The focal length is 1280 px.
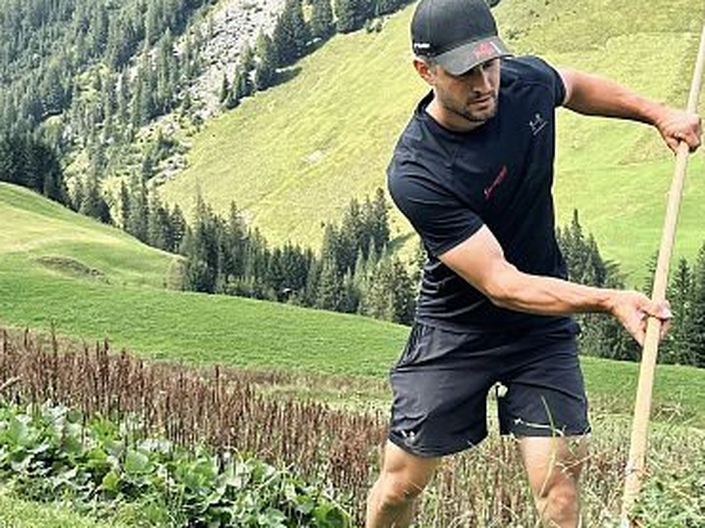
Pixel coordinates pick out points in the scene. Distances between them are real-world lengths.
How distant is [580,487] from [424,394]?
0.86 meters

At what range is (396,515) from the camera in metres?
6.58

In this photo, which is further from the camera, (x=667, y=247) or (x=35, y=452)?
(x=35, y=452)

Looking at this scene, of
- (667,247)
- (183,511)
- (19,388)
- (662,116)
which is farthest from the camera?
(19,388)

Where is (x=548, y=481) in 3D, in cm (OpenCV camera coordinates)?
(86, 96, 562)

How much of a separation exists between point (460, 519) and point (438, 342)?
8.57 feet

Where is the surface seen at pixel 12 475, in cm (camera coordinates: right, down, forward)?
(-237, 148, 907)

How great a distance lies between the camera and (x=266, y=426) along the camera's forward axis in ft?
36.3

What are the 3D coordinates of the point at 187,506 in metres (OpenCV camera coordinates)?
(-1.10, 1.61, 8.57)

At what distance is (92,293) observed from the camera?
43.4 m

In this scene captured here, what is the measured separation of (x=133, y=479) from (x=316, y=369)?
26.9m

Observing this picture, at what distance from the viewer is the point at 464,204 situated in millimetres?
5534

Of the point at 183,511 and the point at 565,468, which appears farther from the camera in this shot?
the point at 183,511

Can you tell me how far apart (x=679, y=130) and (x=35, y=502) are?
4892 mm

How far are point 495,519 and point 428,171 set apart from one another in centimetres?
431

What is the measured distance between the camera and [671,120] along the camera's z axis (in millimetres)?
5855

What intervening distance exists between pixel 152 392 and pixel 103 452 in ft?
9.27

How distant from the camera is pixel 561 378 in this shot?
19.6 feet

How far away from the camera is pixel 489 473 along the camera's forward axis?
1056cm

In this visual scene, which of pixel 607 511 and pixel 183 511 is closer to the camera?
pixel 607 511

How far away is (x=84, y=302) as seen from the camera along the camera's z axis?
41.4 meters

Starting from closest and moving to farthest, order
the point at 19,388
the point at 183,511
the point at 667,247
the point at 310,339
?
the point at 667,247 → the point at 183,511 → the point at 19,388 → the point at 310,339

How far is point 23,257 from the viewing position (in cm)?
7475
